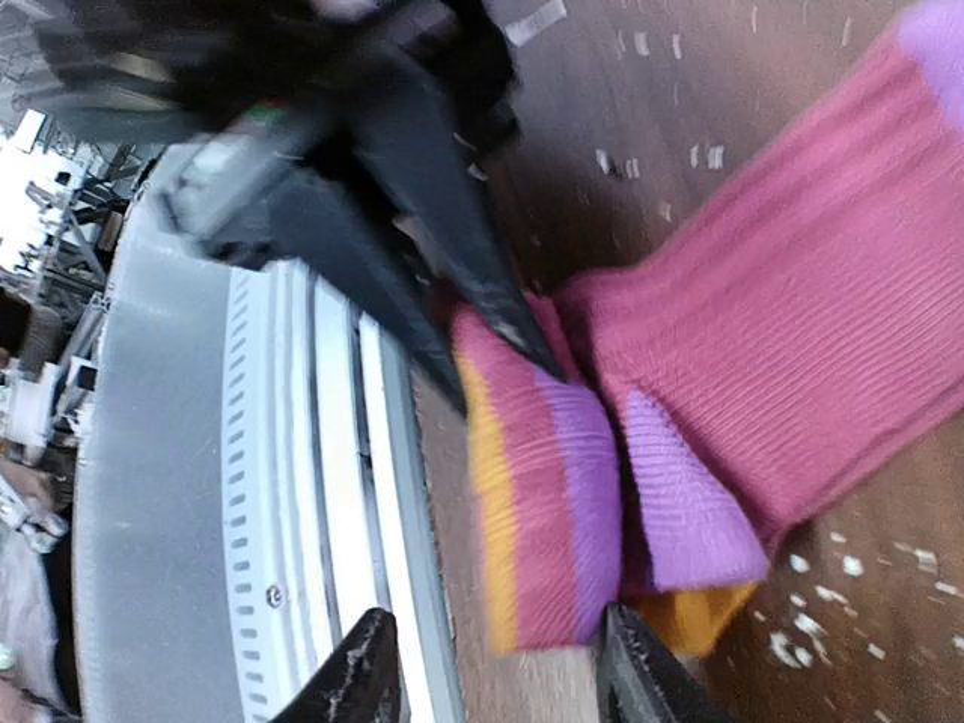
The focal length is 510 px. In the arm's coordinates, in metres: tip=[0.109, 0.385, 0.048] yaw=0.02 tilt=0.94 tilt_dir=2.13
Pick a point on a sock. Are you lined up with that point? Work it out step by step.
Sock: pixel (791, 327)
Spot straight below the gripper: (497, 633)
Error right in the picture ~ 0.062 m
Error up in the picture ~ 0.061 m
Picture right, in the arm's axes = (cos(yaw), sin(yaw)) = (cos(0.02), sin(0.02)) = (1.000, 0.020)
Picture up, in the arm's axes = (-sin(yaw), cos(yaw)) = (-0.020, 1.000)
Move = error right * picture right + error up * picture up = 0.062 * (1.000, 0.020) + 0.061 * (-0.020, 1.000) = (0.061, 0.062) m
New position = tip + move = (0.109, 0.385) + (0.061, 0.062) = (0.170, 0.447) m
Length of the move = sqrt(0.061**2 + 0.062**2) = 0.087 m
Lined up (within 0.02 m)? 0.087 >= 0.02, so no
